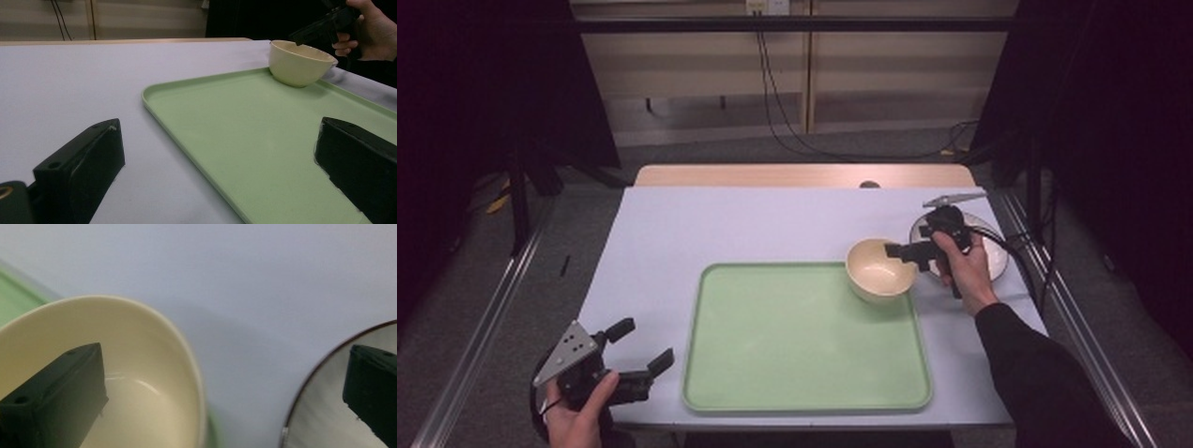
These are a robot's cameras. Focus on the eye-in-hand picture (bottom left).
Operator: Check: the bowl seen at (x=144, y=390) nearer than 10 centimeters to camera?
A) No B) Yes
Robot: A)
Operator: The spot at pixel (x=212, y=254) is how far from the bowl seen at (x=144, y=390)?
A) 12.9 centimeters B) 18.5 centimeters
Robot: A)
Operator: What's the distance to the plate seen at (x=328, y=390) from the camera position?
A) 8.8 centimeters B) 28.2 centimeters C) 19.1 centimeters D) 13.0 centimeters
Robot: D)
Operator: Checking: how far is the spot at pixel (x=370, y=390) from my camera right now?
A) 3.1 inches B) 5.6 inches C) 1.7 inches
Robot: A)
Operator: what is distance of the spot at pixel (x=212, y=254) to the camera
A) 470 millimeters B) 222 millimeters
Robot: B)
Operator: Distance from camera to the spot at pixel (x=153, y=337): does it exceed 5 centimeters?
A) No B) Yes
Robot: B)
